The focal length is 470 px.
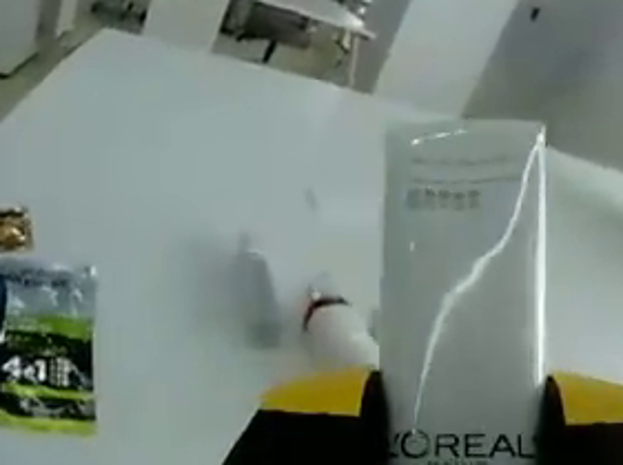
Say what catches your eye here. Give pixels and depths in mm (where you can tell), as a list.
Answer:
- desk (162, 138): 627 mm
- small brown-gold sachet (3, 229)
- white tube (462, 293): 103 mm

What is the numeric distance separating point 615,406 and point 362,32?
2.45m

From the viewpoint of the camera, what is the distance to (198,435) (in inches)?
11.73

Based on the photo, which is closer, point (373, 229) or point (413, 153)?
point (413, 153)

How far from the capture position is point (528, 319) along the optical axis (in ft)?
0.32

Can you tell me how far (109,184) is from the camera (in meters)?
0.50

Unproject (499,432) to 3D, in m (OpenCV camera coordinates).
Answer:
(0.037, 0.045, 0.090)

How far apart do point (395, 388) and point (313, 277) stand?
37.7cm

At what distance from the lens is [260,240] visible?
0.51m

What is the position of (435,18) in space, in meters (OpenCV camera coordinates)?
(0.678, -1.247, 2.468)

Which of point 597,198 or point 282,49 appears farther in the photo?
point 282,49

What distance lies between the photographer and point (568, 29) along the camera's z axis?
2.67m

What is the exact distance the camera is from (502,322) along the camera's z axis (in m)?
0.10

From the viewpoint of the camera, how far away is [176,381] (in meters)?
0.33

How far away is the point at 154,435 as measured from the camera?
0.941 feet

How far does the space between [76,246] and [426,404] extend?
0.40 m

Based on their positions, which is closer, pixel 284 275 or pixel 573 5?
pixel 284 275

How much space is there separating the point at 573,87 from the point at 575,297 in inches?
105.15
